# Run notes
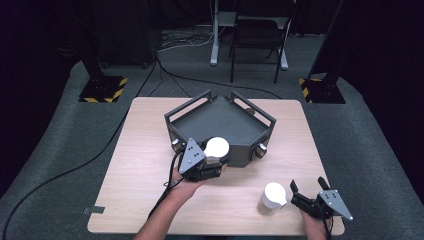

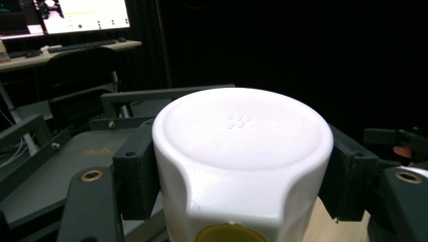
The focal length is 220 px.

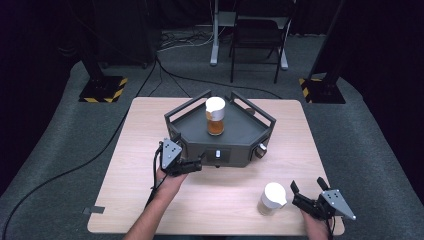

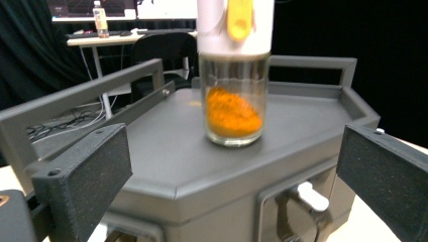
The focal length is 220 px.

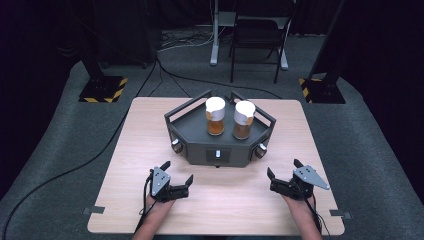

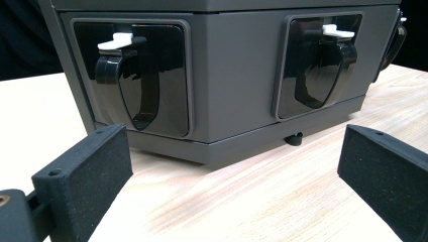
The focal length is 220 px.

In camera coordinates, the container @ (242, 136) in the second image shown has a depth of 0.08 m.
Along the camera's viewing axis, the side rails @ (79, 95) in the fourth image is 0.19 m out.
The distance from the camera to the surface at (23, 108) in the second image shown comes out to 1.63 m.
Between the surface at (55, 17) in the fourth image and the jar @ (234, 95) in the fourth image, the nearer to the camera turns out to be the jar @ (234, 95) in the fourth image.
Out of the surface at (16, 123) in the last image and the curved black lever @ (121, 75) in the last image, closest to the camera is the curved black lever @ (121, 75) in the last image.
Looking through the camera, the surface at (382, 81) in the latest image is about 0.31 m away.
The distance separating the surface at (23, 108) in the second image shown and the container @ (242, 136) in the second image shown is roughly 2.11 m.
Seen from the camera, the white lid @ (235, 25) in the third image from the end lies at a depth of 0.14 m.
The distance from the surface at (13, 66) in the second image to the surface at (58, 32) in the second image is 0.60 m.
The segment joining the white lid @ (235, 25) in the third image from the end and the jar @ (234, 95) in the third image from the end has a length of 0.05 m.
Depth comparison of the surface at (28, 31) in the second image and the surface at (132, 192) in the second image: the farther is the surface at (28, 31) in the second image.
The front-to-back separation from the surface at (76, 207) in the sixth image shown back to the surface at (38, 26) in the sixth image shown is 1.64 m.
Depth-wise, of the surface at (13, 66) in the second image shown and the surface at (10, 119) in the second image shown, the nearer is the surface at (13, 66) in the second image shown.
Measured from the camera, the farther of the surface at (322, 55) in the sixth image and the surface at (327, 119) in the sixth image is the surface at (327, 119) in the sixth image.
